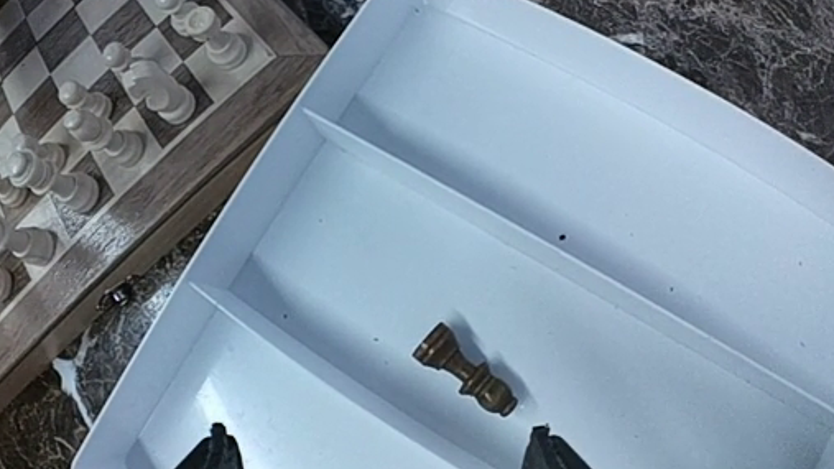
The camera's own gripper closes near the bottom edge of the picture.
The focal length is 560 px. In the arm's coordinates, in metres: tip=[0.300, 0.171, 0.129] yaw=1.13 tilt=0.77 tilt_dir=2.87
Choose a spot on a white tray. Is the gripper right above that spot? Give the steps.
White tray: pixel (609, 163)
Spot straight below the gripper: (432, 408)
Offset right in the image ≈ 0.075 m
Offset up in the image ≈ 0.093 m
Image right, in the arm's axes = (cos(yaw), sin(yaw)) = (cos(1.13), sin(1.13)) = (0.427, 0.904)
Image up, in the arm's axes = (-sin(yaw), cos(yaw)) = (-0.904, 0.427)
Move = offset right × image right + offset up × image up = 0.075 × (0.427, 0.904) + 0.093 × (-0.904, 0.427) = (-0.052, 0.108) m
Target = tip + move = (0.300, 0.171) + (-0.052, 0.108) = (0.248, 0.279) m
Distance to move = √((-0.052)² + 0.108²) = 0.120 m
Lined up (within 0.02 m)? 0.120 ≥ 0.02, so no
